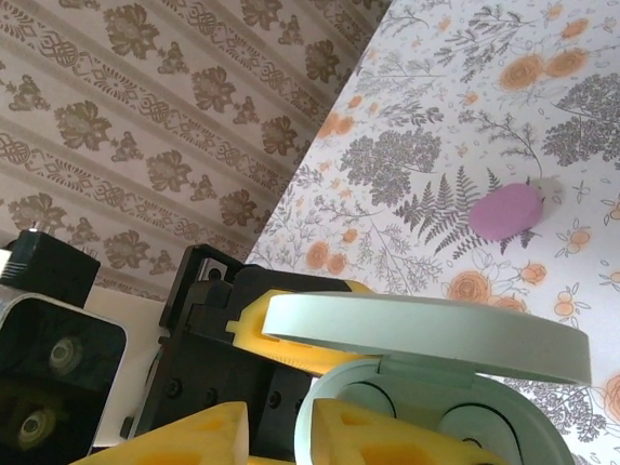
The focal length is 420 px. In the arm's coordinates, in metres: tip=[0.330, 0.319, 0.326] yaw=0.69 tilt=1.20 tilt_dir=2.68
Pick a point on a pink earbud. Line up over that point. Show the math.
Pink earbud: pixel (504, 209)
Going straight down, the gripper lands: below the image
Error right in the image ≈ 0.004 m
Error up in the image ≈ 0.217 m
Image right, in the arm's axes = (cos(yaw), sin(yaw)) = (cos(0.69), sin(0.69)) = (0.771, 0.637)
Image up, in the arm's axes = (-sin(yaw), cos(yaw)) = (-0.637, 0.771)
Move = error right × image right + error up × image up = 0.004 × (0.771, 0.637) + 0.217 × (-0.637, 0.771) = (-0.135, 0.170) m
New position = tip + move = (0.330, 0.319) + (-0.135, 0.170) = (0.195, 0.489) m
Length of the move = √((-0.135)² + 0.170²) = 0.217 m
Lined up already (within 0.02 m)? 0.217 ≥ 0.02, so no
